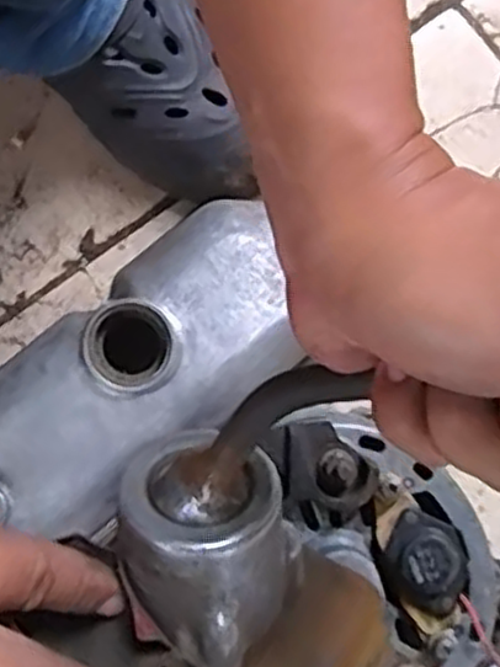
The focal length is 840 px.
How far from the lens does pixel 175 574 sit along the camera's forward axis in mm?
286

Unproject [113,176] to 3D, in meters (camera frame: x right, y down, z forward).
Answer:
(-0.088, -0.102, 0.530)

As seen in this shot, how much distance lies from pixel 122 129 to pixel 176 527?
0.947ft

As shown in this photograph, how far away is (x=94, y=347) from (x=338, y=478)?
0.528 ft

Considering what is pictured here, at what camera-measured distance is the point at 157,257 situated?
470 millimetres

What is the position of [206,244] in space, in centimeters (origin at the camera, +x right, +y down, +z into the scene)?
(-2.5, -5.1, 46.4)

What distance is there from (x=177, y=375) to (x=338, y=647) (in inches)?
6.65

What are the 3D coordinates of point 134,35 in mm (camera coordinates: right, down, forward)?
(-66, -171, 460)

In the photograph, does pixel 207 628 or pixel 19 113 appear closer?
pixel 207 628

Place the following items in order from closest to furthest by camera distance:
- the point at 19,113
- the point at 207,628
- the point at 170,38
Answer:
the point at 207,628 → the point at 170,38 → the point at 19,113

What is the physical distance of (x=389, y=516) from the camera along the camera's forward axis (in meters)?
0.379

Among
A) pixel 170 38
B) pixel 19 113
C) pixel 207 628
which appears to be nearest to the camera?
pixel 207 628

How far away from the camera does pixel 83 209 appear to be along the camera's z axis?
20.83 inches

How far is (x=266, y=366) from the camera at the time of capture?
45.0 centimetres

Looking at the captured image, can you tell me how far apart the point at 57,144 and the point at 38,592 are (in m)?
0.329

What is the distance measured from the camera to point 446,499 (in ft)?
1.252

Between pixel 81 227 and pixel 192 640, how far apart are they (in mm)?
299

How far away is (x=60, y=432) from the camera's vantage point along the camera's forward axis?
446 millimetres

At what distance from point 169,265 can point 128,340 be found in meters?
0.047

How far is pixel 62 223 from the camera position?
20.78 inches

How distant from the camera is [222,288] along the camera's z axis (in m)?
0.458
